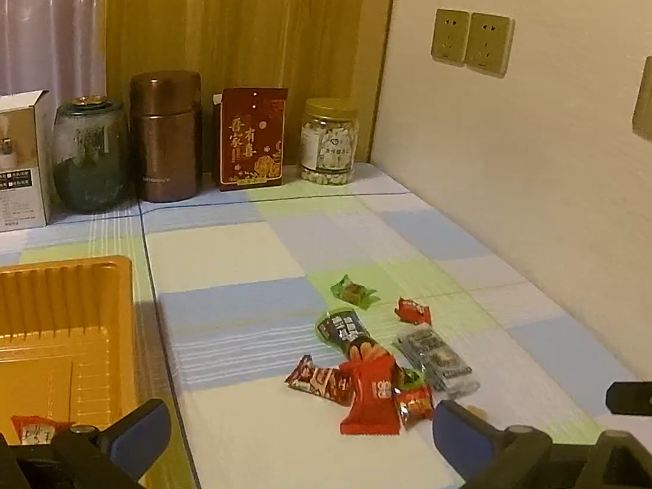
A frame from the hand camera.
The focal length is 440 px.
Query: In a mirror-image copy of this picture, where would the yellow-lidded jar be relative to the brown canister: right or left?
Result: left
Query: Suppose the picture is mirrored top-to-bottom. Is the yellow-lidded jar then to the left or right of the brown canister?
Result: right
